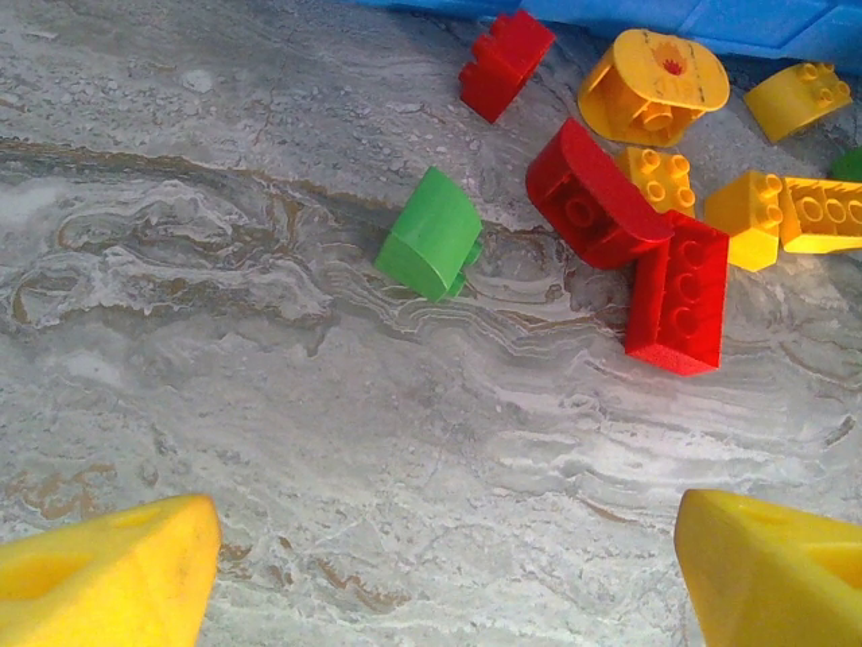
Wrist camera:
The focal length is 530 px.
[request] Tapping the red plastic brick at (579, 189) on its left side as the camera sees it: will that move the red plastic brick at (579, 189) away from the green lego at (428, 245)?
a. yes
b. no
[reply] a
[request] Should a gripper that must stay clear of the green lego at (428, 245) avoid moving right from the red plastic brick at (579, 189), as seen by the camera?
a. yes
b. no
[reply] b
